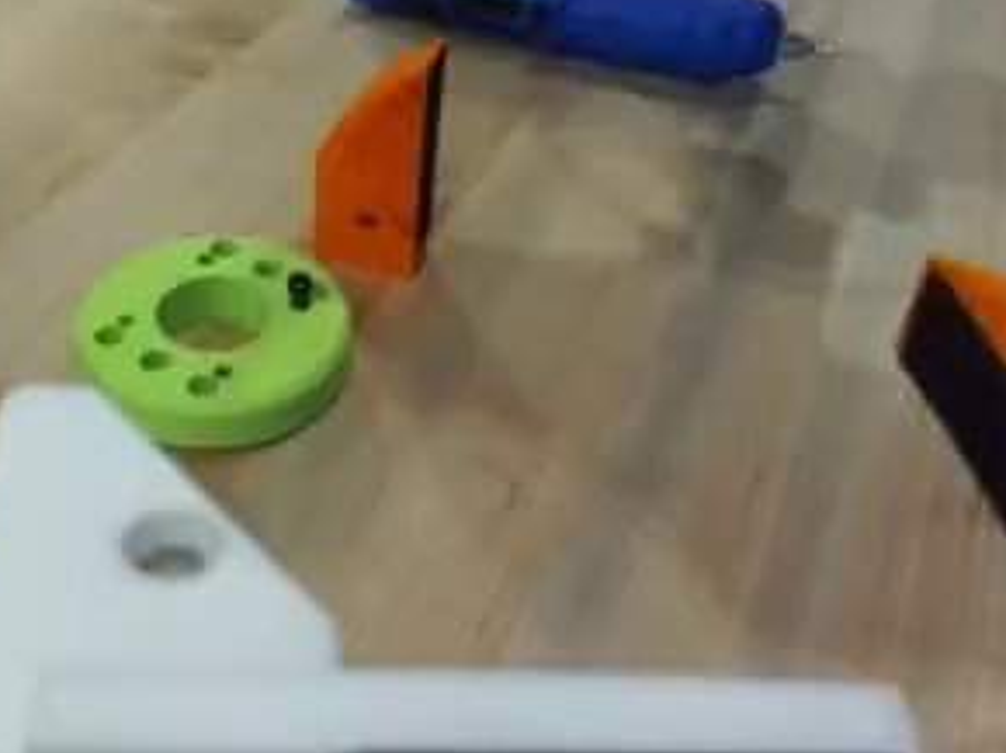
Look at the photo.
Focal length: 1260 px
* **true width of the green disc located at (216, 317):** 3.4in.
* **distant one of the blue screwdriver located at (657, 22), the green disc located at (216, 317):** The blue screwdriver.
